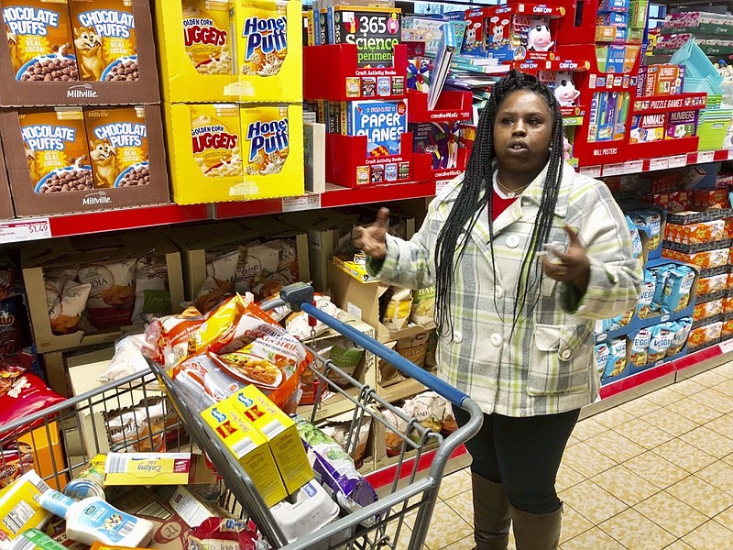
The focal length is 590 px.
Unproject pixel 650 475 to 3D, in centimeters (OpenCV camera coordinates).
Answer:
(124, 88, 260)

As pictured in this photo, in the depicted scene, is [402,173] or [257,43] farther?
[402,173]

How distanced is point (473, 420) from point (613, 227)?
636 millimetres

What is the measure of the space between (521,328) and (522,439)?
31 cm

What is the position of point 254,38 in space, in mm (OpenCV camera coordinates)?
(-298, -627, 1579)

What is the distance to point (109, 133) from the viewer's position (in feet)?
4.97

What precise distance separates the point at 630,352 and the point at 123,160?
2.72 metres

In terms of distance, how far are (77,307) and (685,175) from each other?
343 cm

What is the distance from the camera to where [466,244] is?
1.52m

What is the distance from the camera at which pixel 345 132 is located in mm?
1955

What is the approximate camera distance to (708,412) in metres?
3.10

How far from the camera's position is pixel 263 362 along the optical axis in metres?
1.18

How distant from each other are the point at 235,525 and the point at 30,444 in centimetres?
78

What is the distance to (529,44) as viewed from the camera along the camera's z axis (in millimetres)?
2369

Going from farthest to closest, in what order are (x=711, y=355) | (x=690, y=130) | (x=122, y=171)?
(x=711, y=355) > (x=690, y=130) > (x=122, y=171)

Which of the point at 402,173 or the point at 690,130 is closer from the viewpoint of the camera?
the point at 402,173

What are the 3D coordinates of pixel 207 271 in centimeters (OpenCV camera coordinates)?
(-56, -1, 210)

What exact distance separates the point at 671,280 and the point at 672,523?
1385mm

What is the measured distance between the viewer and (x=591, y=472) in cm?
262

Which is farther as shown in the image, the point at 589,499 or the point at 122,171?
the point at 589,499

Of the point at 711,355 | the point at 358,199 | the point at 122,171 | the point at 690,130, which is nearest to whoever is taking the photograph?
the point at 122,171

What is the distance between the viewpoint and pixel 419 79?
2.15 m

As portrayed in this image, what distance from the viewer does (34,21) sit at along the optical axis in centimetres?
135
